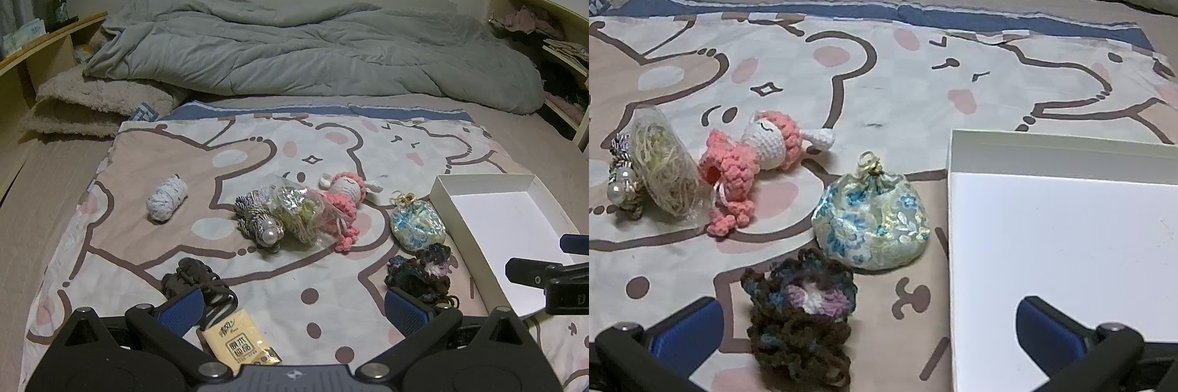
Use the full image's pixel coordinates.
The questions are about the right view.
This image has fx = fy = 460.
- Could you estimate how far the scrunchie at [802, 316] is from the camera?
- 26.3cm
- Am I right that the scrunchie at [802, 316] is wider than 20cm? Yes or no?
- no
